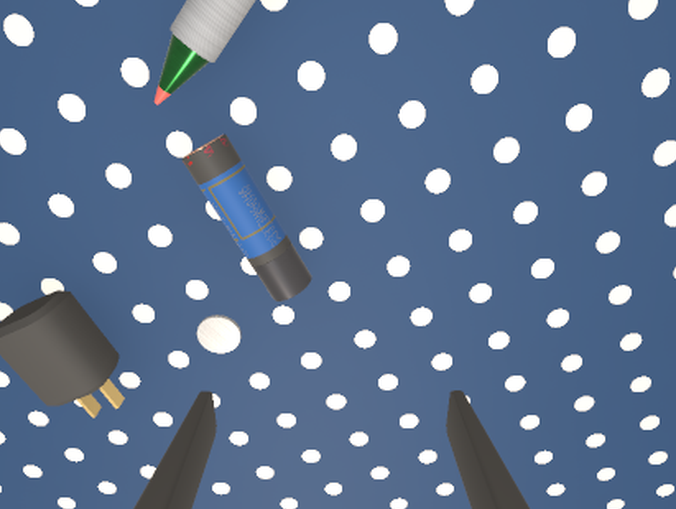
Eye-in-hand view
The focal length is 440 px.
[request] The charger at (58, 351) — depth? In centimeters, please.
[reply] 17.1 centimeters.
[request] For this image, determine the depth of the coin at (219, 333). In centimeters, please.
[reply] 19.7 centimeters.
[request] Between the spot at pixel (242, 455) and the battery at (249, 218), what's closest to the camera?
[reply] The battery at (249, 218).
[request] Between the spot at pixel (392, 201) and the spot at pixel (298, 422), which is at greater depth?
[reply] The spot at pixel (298, 422).
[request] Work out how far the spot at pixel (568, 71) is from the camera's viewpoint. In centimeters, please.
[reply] 15.8 centimeters.
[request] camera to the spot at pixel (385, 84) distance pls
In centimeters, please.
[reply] 15.8 centimeters.
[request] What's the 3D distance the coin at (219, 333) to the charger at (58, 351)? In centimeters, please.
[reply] 6.3 centimeters.
